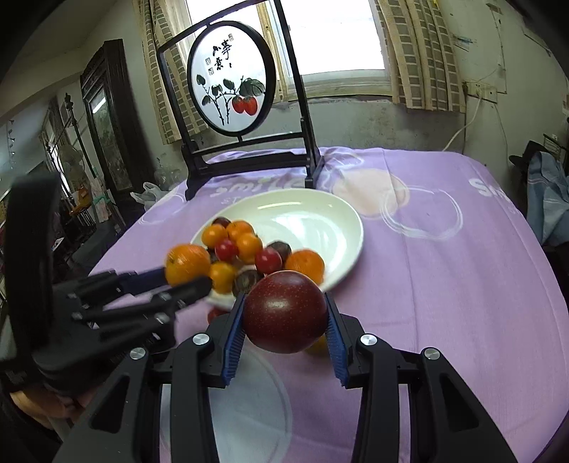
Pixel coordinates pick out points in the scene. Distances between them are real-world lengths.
Query: how far is it the spot at (448, 127) to the spot at (423, 117)
Result: I get 5.5 in.
Query: For this image, determine the depth of the spot at (448, 127).
Result: Somewhere near 28.1 in.
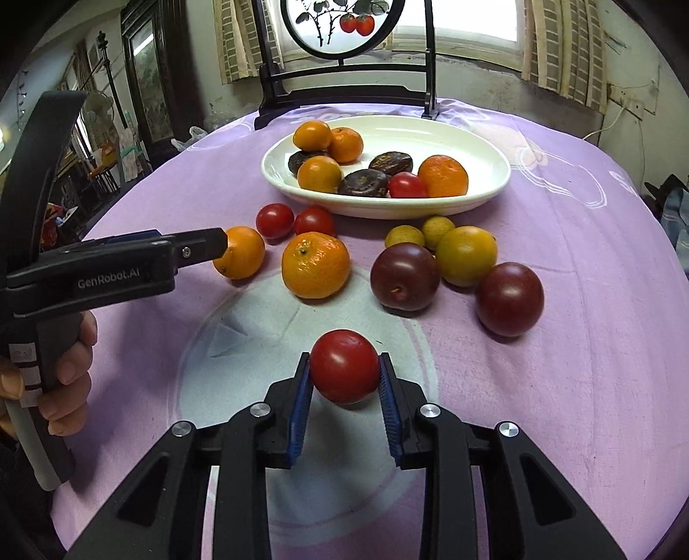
Query: how far is it the spot at (352, 506) to the spot at (197, 342)
Result: I get 5.3 in.
Query: For this image, determine the depth of the spot at (153, 164).
Result: Somewhere near 52.5 in.
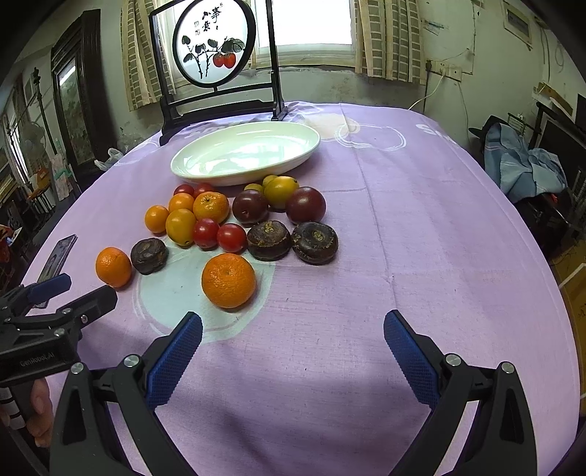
Query: how far is it the spot at (226, 204) to the spot at (205, 189)
Result: I get 1.9 in.
Query: For this image, determine the depth of the spot at (262, 203).
Result: Somewhere near 9.0 in.
